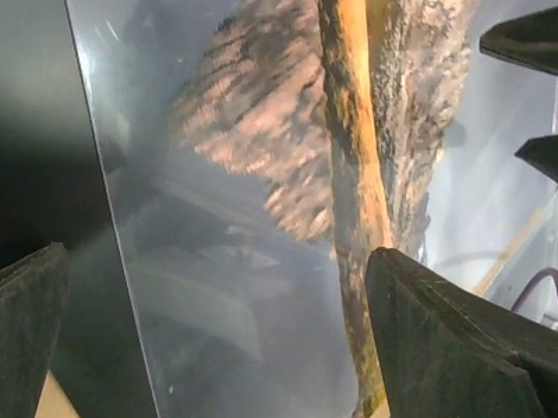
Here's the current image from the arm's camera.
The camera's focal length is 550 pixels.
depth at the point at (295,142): 21.6 cm.
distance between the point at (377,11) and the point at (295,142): 6.8 cm.
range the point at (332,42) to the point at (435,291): 13.3 cm.
